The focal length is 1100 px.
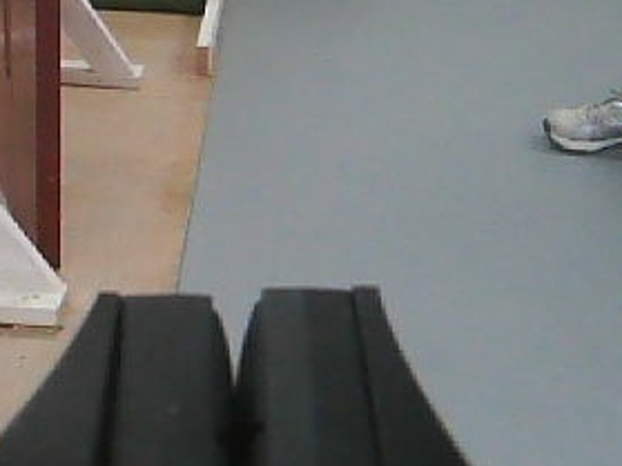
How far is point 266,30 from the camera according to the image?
297.7cm

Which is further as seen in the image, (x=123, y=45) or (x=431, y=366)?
(x=123, y=45)

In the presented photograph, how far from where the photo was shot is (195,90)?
2.548 metres

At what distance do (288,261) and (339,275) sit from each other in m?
0.094

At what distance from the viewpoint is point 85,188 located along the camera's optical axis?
208.7cm

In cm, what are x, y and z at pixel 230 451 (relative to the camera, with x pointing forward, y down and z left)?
(9.9, 1.9, 0.7)

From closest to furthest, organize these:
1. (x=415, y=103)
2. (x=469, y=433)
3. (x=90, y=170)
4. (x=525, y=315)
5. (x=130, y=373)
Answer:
(x=130, y=373) → (x=469, y=433) → (x=525, y=315) → (x=90, y=170) → (x=415, y=103)

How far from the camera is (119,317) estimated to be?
0.119 metres

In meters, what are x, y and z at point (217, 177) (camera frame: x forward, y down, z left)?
(2.206, -0.110, 0.186)

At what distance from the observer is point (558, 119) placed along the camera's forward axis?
2447 mm

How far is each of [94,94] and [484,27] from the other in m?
1.215

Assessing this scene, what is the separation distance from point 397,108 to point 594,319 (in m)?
0.852

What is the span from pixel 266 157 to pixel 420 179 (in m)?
0.318

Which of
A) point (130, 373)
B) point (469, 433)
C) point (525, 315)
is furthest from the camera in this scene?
point (525, 315)

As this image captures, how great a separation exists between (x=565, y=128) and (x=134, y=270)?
1061 millimetres

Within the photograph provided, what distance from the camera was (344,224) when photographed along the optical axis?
208.7 centimetres

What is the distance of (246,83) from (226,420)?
2.555m

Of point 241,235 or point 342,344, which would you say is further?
point 241,235

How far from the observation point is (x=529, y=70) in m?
2.851

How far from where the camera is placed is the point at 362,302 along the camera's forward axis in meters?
0.131

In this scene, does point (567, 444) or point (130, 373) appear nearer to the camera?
point (130, 373)

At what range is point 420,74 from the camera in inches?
109.29

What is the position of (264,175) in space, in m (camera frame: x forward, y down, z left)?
(2.223, -0.115, 0.093)
